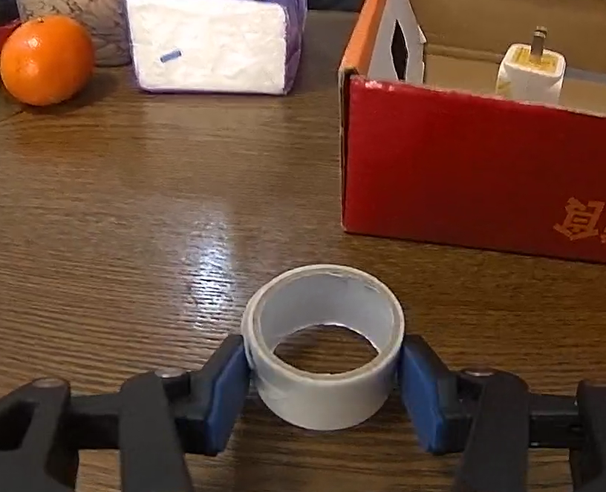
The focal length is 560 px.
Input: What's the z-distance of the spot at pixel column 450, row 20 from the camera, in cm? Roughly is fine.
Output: ~36 cm
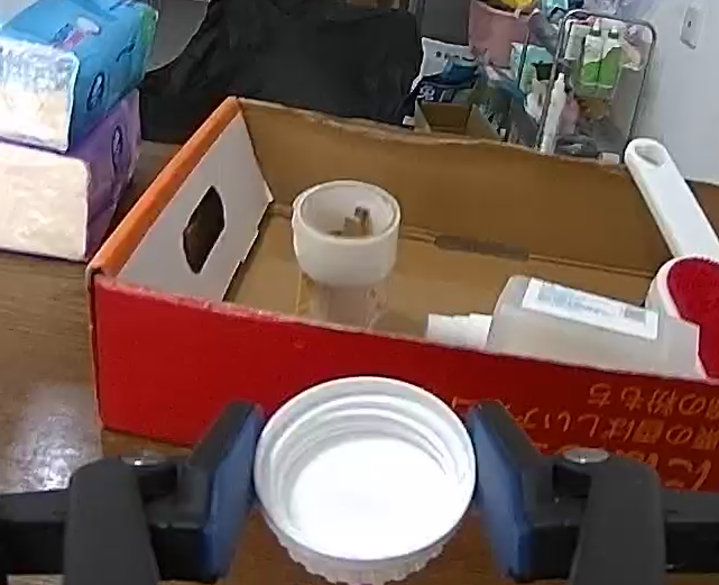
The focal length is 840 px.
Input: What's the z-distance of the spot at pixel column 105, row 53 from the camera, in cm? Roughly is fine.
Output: ~41 cm
